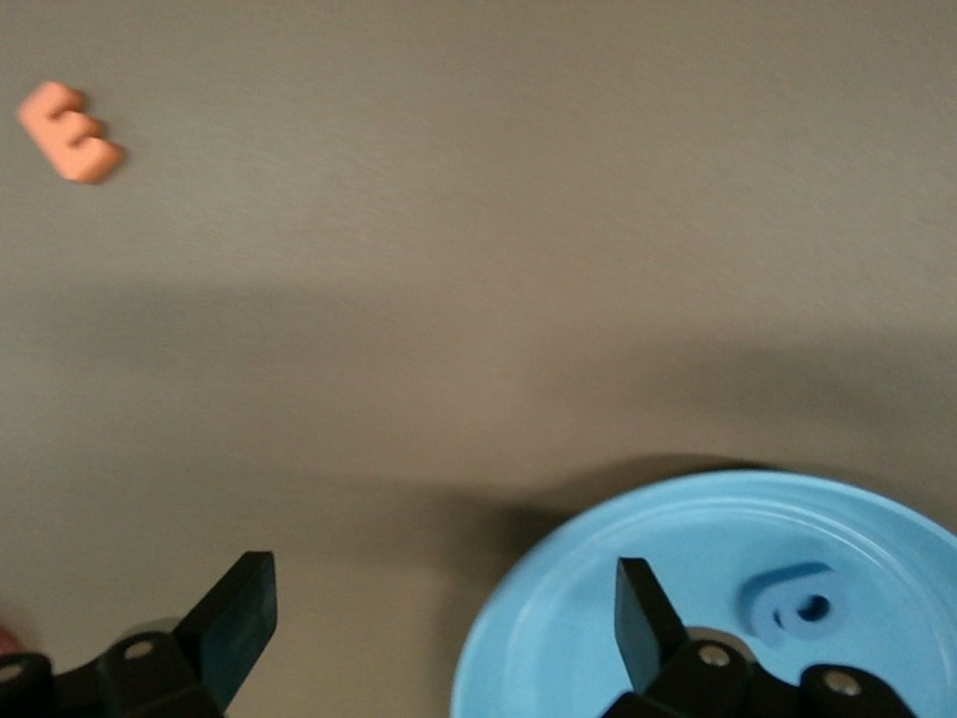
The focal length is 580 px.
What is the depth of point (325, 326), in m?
0.216
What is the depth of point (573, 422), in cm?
21.1
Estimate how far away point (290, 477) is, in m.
0.228
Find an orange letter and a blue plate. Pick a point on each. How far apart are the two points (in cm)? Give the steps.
Orange letter: pixel (54, 120), depth ≈ 21.0 cm
Blue plate: pixel (728, 539), depth ≈ 20.3 cm
Gap in the image plane ≈ 28.6 cm
Depth gap = 21.0 − 20.3 = 0.7 cm
Total distance = √(gap in the image plane² + depth gap²) = √(28.6² + 0.7²) = 28.6 cm
